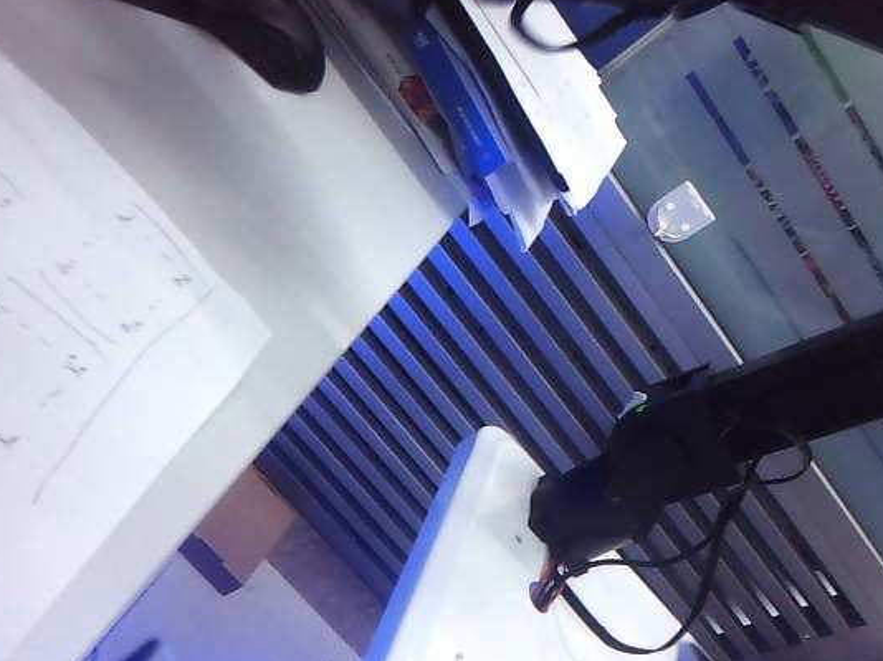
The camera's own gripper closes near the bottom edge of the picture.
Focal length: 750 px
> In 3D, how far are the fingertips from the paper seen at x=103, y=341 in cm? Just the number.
27.6
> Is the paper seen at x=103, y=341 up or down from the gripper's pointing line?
down
